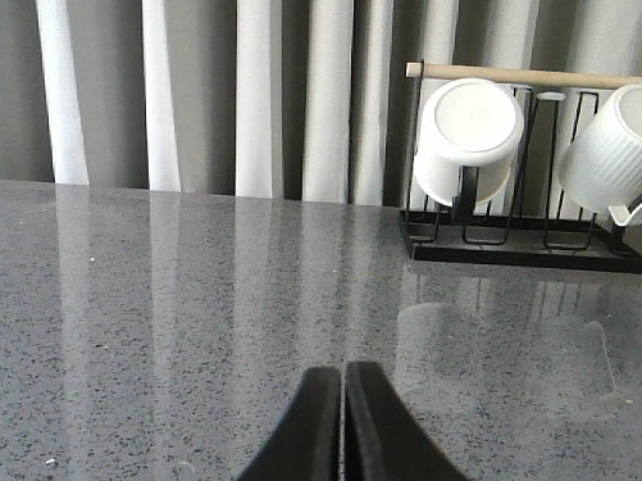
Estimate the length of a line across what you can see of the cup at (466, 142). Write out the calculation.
True size ≈ 8.4 cm
Edges: (419, 134), (515, 151)
Size in pixels = √((515 - 419)² + (151 - 134)²) = 97 px
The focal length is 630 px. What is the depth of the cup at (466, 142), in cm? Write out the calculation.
Depth = focal length × true size / size in pixels = 630 × 8.4 / 97 = 54.6 cm
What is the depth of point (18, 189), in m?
0.741
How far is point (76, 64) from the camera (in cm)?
72.7
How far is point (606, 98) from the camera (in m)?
0.642
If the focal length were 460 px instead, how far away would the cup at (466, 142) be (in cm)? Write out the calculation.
Depth = focal length × true size / size in pixels = 460 × 8.4 / 97 = 39.8 cm
